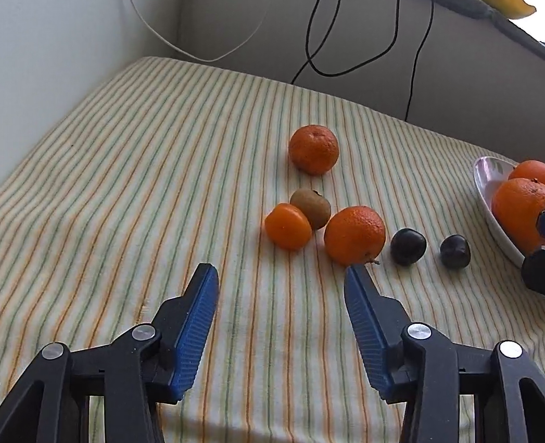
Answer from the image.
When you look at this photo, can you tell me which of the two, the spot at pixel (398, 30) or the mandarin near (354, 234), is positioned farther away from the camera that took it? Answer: The spot at pixel (398, 30).
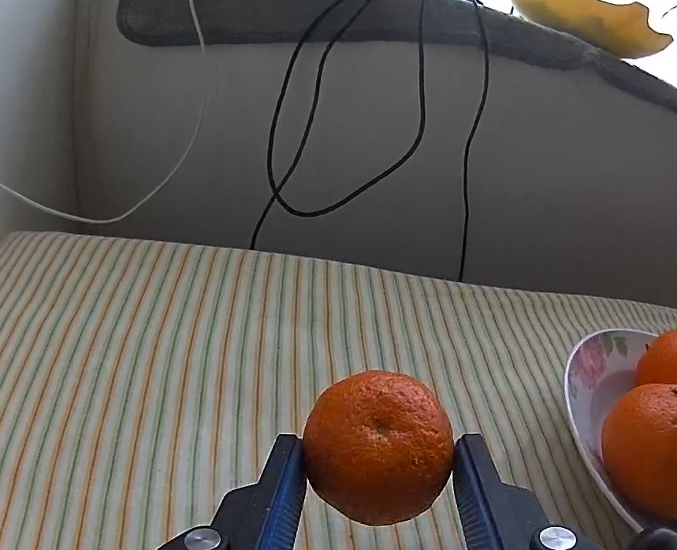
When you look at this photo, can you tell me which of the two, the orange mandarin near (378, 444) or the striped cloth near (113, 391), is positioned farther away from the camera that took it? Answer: The striped cloth.
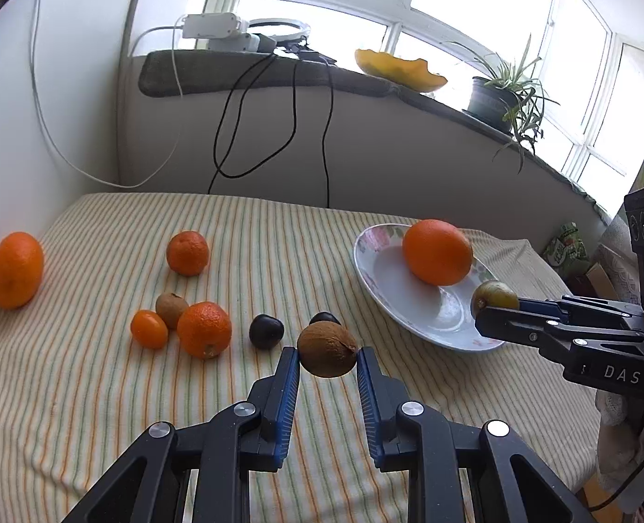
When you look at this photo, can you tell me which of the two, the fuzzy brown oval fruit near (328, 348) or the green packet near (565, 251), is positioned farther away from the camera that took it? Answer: The green packet.
